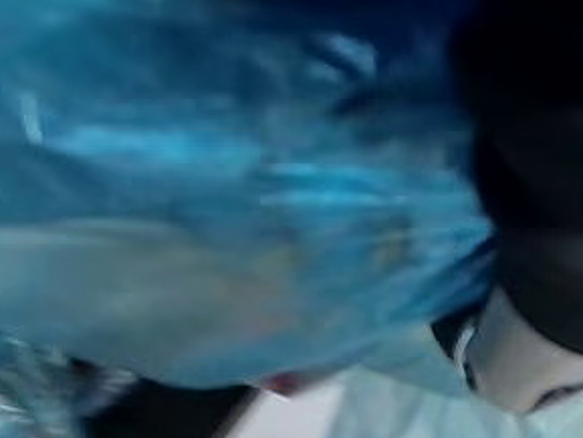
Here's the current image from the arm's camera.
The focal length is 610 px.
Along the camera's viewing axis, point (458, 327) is 103 millimetres out.
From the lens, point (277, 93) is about 95 millimetres away.
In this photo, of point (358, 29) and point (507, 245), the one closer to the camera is point (507, 245).
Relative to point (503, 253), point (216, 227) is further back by 42 millimetres.
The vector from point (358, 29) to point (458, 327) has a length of 50 millimetres.
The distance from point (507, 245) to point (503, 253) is 3 millimetres.
